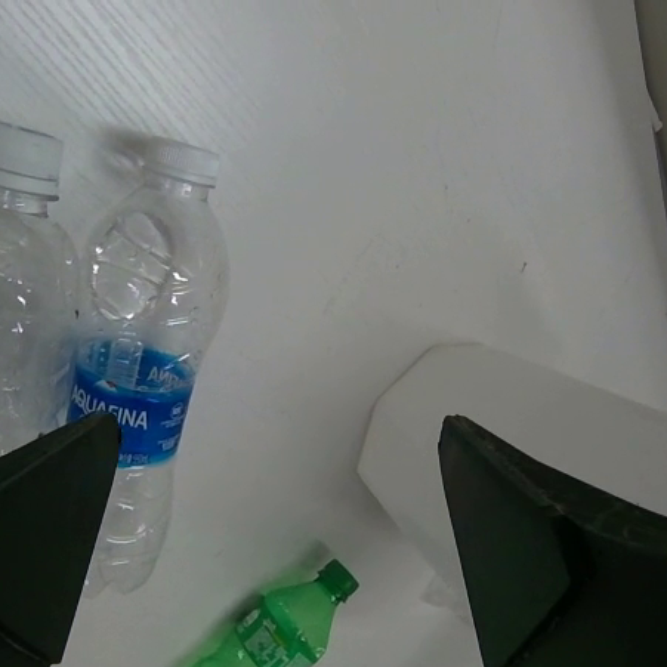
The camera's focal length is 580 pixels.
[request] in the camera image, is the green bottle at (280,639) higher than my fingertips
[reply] no
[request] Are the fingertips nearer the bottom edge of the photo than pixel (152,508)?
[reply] no
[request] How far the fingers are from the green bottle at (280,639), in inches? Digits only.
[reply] 13.2
